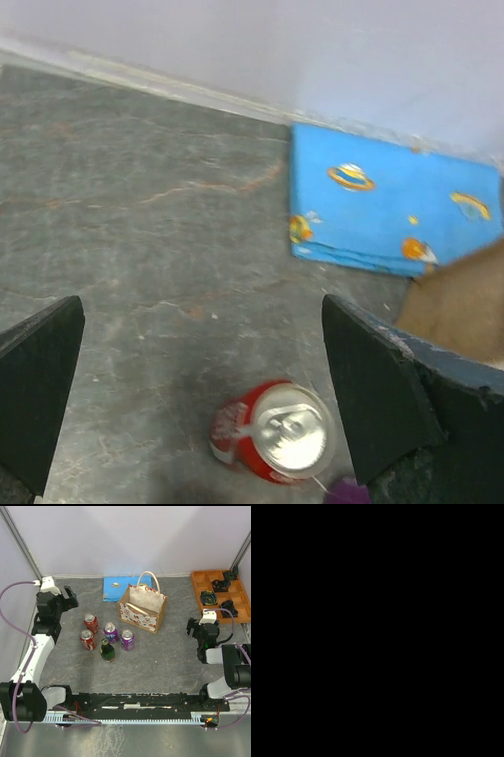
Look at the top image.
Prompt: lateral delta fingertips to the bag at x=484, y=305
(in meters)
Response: From here, 0.229 meters to the right.

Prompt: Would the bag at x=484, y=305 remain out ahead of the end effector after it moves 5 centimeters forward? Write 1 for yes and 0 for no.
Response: 1

